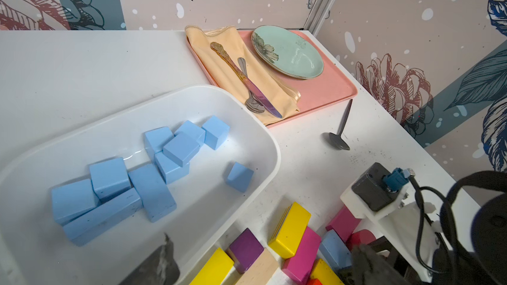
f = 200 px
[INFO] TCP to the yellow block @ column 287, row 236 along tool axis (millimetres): 105
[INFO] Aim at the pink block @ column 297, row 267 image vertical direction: down
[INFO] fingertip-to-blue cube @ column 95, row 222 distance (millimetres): 181
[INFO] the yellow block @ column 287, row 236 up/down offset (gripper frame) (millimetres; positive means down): 119
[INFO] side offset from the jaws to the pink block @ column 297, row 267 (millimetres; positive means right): 43
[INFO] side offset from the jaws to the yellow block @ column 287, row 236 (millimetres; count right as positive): 32
